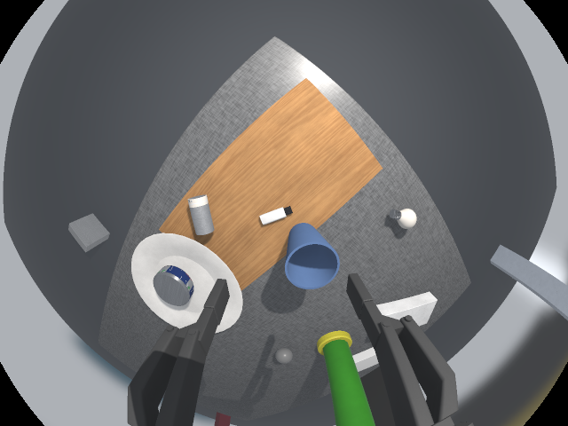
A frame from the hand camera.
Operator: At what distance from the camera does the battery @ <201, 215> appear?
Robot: 29.7 cm.
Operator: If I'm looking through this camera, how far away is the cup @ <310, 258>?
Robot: 31.6 cm.
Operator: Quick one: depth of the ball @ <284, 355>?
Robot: 39.5 cm.
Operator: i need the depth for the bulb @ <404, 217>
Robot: 31.1 cm.
